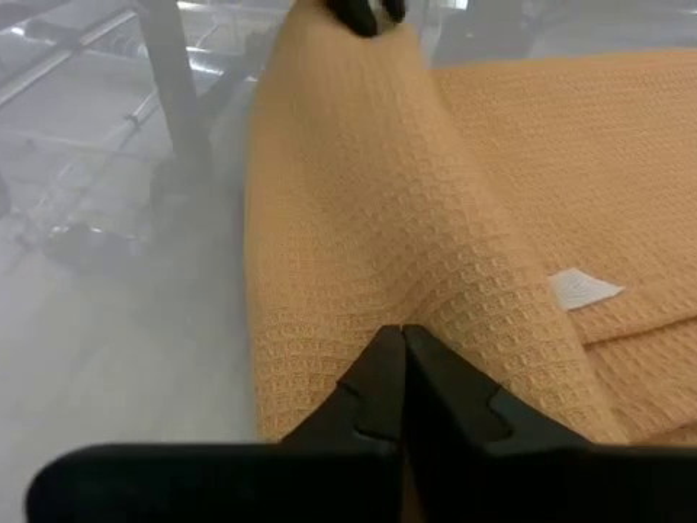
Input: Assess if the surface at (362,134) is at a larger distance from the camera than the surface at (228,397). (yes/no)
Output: Yes.
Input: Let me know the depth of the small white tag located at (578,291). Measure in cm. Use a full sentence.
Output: The z-distance from the camera to the small white tag located at (578,291) is 14.1cm.
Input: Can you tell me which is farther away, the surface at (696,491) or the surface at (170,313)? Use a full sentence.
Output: Of the surface at (696,491) and the surface at (170,313), the camera is farther from the surface at (170,313).
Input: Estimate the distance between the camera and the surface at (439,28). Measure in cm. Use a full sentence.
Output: From where the picture was taken, the surface at (439,28) is about 29.1cm away.
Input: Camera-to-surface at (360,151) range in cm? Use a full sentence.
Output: The camera is separated from the surface at (360,151) by 14.4cm.
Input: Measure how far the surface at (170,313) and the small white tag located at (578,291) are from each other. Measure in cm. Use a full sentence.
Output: The segment joining the surface at (170,313) and the small white tag located at (578,291) has a length of 12.1cm.
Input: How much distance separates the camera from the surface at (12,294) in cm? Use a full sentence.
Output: The surface at (12,294) sits 13.8cm from the camera.
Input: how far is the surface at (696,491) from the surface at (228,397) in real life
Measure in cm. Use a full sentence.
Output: distance from the surface at (228,397) to the surface at (696,491) is roughly 10.4cm
